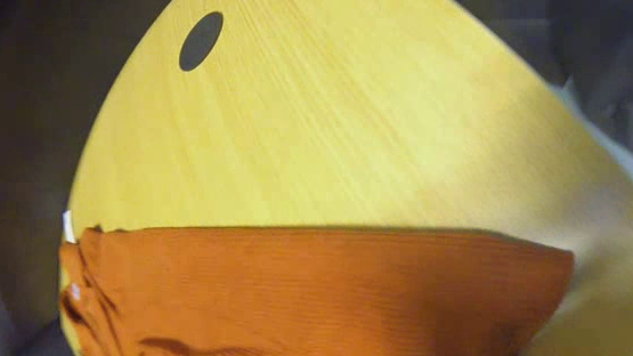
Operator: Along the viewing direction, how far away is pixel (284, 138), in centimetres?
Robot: I'd say 19.7 centimetres.
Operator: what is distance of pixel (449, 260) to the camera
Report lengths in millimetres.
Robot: Around 130 millimetres.
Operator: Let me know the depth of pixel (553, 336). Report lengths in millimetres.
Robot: I'd say 108 millimetres.
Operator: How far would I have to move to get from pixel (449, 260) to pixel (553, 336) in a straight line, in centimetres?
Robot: I'd say 5.5 centimetres.
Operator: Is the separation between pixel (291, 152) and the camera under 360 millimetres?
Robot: yes
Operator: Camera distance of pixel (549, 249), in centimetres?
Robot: Estimated at 11.2 centimetres.
